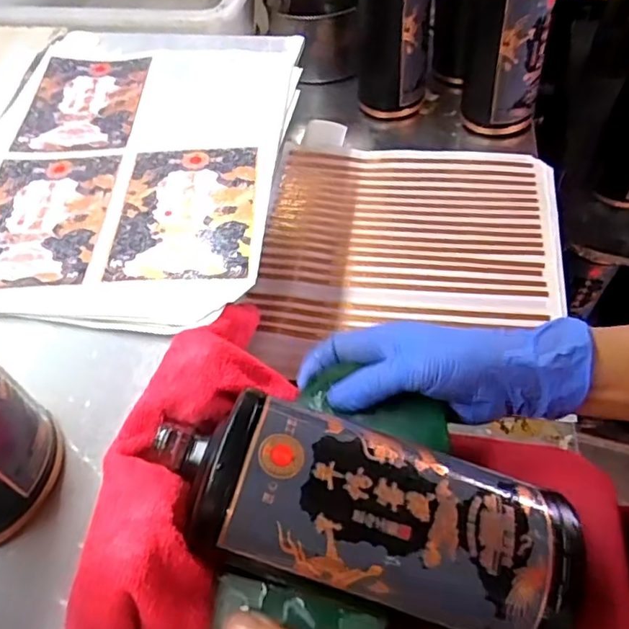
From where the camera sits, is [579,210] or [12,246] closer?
[12,246]

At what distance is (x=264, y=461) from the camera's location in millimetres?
246

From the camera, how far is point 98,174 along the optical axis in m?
0.421

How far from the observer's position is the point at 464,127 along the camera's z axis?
24.73 inches

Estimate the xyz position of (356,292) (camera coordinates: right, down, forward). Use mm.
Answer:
(36, -20, 497)

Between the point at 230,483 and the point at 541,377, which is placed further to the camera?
the point at 541,377

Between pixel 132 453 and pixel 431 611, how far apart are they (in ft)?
0.497

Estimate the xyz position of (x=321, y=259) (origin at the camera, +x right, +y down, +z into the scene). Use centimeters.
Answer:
(0.7, -5.2, 52.6)

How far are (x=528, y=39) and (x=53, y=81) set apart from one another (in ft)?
1.454

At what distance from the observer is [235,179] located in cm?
41.3

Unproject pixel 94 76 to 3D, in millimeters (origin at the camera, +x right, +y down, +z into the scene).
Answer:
(-203, -220, 507)

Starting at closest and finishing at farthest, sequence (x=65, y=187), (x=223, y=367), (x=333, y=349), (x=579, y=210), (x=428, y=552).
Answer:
(x=428, y=552)
(x=223, y=367)
(x=333, y=349)
(x=65, y=187)
(x=579, y=210)

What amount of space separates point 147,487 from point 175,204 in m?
0.210

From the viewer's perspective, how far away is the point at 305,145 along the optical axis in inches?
24.43

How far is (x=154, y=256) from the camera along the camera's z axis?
367mm

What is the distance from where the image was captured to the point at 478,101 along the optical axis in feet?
2.836

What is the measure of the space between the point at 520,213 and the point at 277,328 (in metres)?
0.259

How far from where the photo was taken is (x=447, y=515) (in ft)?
0.823

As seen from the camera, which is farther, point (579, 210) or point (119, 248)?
point (579, 210)

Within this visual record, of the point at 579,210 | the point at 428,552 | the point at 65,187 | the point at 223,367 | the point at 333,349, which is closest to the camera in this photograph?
the point at 428,552

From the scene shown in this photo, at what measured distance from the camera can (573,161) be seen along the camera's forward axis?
2.486 feet

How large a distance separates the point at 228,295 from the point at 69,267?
111 mm

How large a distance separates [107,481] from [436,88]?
598mm
